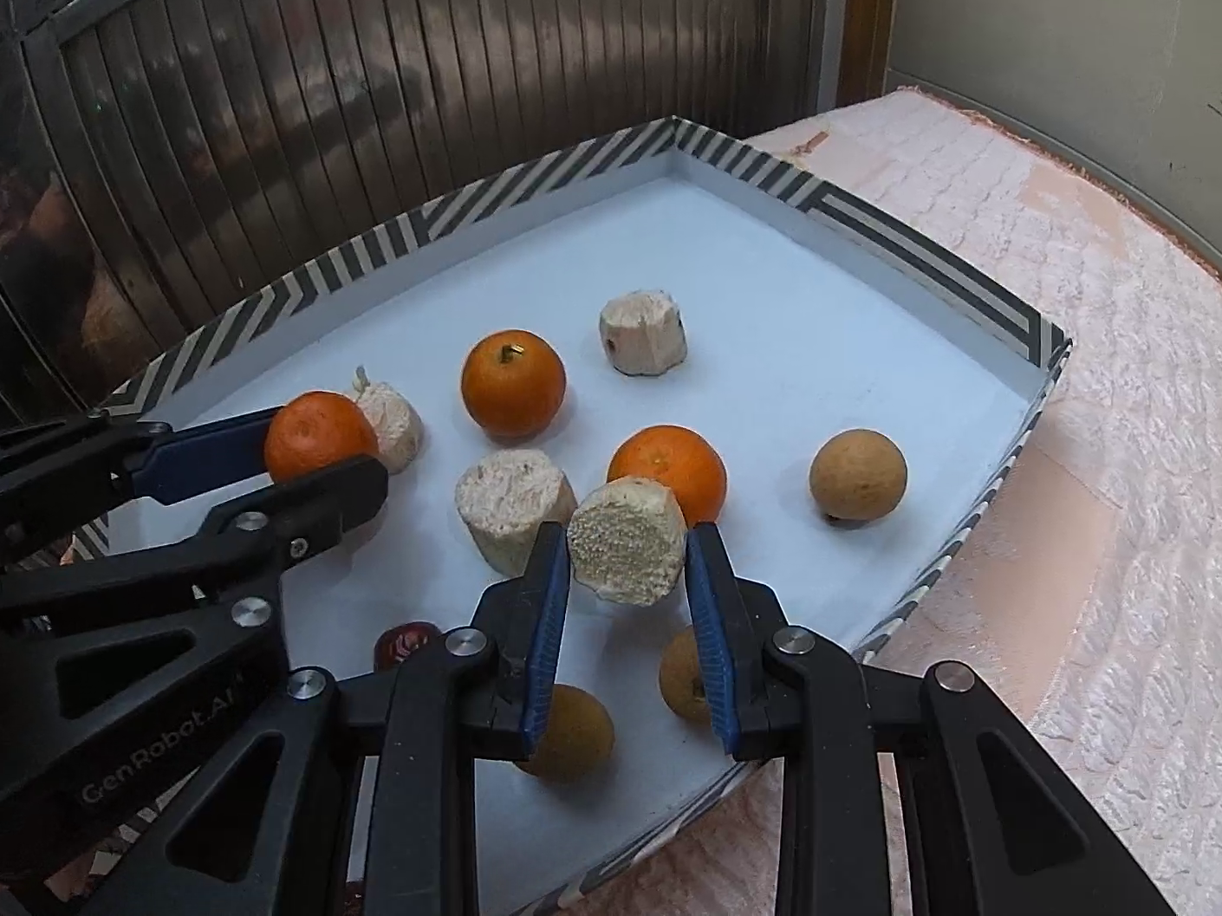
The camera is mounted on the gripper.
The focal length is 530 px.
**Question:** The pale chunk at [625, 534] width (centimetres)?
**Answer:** 2.6 centimetres

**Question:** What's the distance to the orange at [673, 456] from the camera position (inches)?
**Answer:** 5.2 inches

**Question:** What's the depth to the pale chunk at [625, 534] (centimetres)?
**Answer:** 11.4 centimetres

